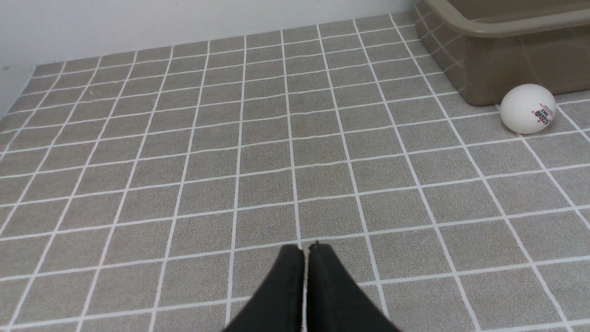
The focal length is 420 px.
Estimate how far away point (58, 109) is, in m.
0.45
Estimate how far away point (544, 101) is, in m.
0.34
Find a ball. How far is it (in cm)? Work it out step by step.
Pixel: (528, 109)
Edges: (520, 85), (535, 132)
Apparent span = sqrt((535 - 520)^2 + (132 - 85)^2) = 49 px
Physical span: about 4.1 cm
Distance from the camera = focal length * physical span / apparent span = 420 * 4.1 / 49 = 35.1 cm
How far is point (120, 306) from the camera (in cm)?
26.1
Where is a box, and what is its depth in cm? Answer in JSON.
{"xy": [507, 59], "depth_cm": 35.2}
